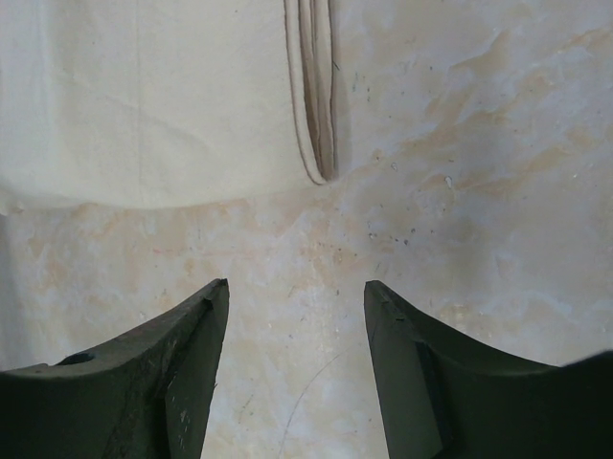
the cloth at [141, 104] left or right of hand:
Left.
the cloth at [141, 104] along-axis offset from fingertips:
172 mm.
